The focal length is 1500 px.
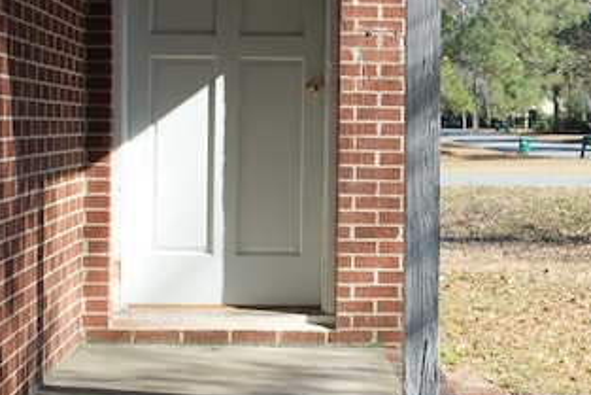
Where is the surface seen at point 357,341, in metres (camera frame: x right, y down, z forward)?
(0.30, 0.70, 7.27)

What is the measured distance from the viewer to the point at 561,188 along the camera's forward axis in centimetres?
2668

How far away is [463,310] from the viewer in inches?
489

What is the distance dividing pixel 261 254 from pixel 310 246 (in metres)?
0.25

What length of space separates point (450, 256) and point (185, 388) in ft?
36.6

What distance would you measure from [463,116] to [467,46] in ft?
94.2

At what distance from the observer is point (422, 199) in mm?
5605

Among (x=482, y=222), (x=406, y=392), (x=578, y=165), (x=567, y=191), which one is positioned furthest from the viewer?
(x=578, y=165)

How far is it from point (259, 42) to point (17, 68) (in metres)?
2.22

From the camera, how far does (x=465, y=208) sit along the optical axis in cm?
2303

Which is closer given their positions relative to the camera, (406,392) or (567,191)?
(406,392)

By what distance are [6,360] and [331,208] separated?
2.50 m

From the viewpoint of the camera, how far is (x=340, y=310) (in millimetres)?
7256

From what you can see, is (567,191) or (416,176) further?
(567,191)

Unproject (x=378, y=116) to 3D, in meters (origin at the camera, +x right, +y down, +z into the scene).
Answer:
(0.40, -0.40, 7.29)

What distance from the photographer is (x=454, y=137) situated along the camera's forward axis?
58549mm

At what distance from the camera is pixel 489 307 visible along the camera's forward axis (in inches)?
499

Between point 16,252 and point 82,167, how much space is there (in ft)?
5.64

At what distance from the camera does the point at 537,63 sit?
39939mm

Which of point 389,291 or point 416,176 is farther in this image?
point 389,291

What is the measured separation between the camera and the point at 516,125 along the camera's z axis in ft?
225

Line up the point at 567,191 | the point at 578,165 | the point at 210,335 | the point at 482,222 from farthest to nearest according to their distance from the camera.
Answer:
the point at 578,165, the point at 567,191, the point at 482,222, the point at 210,335

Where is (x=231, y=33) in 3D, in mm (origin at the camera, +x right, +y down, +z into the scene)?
(-321, -823, 7553)
